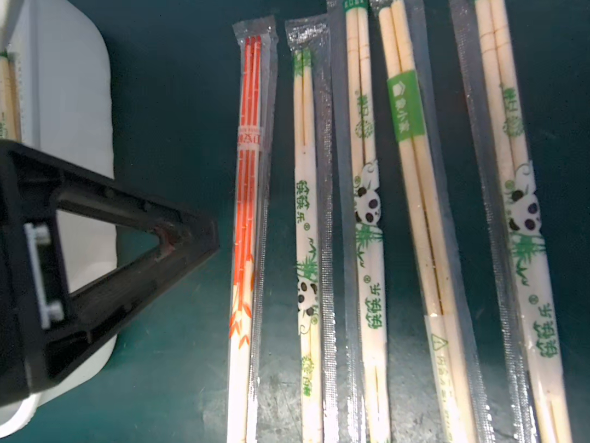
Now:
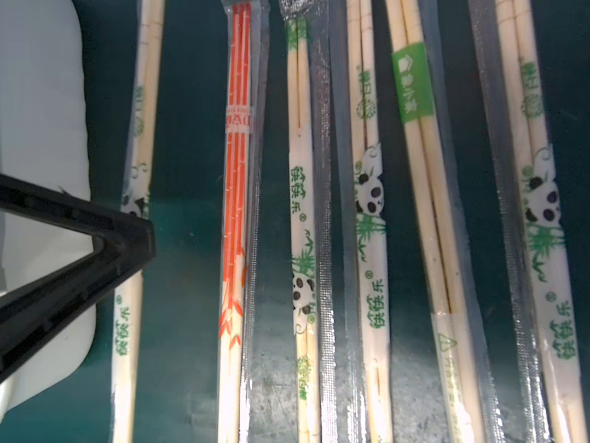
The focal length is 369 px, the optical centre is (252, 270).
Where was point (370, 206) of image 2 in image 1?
[368, 217]
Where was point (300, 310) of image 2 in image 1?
[304, 312]
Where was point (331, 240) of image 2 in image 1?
[333, 247]
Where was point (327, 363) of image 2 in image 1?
[329, 362]
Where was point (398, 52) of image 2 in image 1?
[393, 78]
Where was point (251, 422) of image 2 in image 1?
[258, 418]
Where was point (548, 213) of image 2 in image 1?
[529, 222]
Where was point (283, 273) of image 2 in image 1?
[288, 278]
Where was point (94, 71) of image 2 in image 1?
[119, 96]
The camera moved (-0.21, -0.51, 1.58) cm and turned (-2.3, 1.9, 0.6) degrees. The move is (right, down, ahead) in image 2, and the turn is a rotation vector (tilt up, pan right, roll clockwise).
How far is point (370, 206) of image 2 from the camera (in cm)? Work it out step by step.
Match in image 1: (368, 217)
Lens distortion: small
Corrected for the turn = (368, 217) rotated by (2.3, -1.9, -0.6) degrees = (355, 201)
Shift in x = 355 - 370 = -15 px
Pixels from centre = 355 - 252 = 103 px
Depth = (focal length * move right - pixels from centre * move ahead) / shift = (369 * (-0.21) - 103 * 1.58) / (-15) = (-77.49 - 162.74) / (-15) = -240.23 / (-15) = 16.0 cm
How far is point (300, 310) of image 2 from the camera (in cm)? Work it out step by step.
Match in image 1: (304, 312)
Lens distortion: small
Corrected for the turn = (304, 312) rotated by (2.3, -1.9, -0.6) degrees = (292, 296)
Shift in y = 296 - 310 = -14 px
Pixels from centre = 296 - 270 = 26 px
Depth = (focal length * move down - pixels from centre * move ahead) / shift = (369 * (-0.51) - 26 * 1.58) / (-14) = (-188.19 - 41.08) / (-14) = -229.27 / (-14) = 16.4 cm
